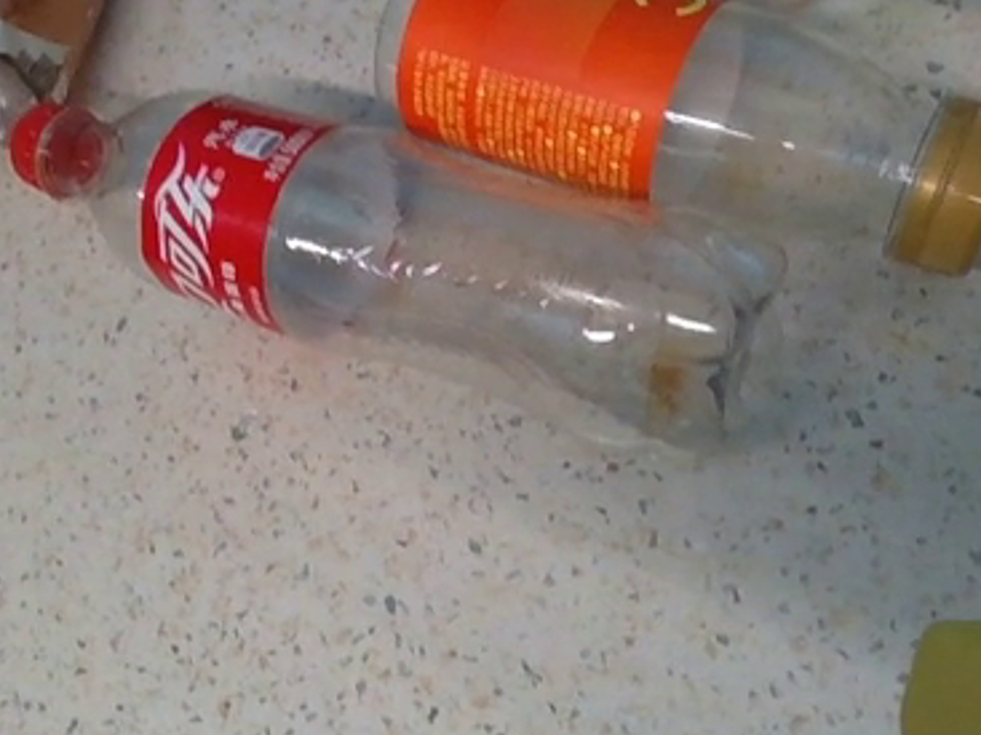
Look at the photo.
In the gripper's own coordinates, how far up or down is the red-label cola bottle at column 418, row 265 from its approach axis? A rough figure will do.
Move the gripper 4 cm down.
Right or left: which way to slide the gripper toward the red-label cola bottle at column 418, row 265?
right
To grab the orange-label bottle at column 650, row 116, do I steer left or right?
My answer: right.
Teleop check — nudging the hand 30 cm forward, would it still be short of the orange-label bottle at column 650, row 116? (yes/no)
No
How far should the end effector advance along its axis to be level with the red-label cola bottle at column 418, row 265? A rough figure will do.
The red-label cola bottle at column 418, row 265: 18 cm.
